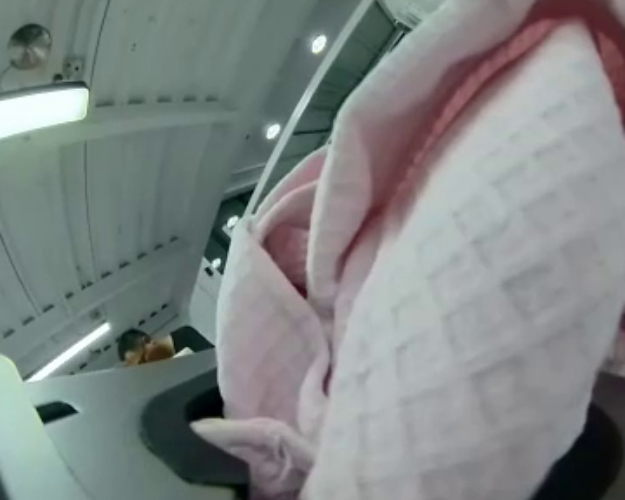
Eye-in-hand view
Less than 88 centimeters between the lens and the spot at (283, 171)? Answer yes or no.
no
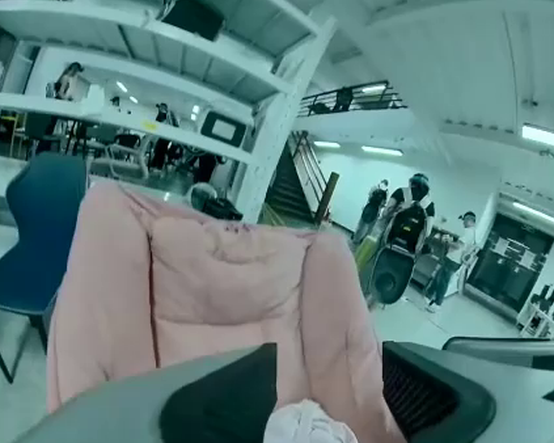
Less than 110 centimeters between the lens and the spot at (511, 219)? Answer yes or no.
no
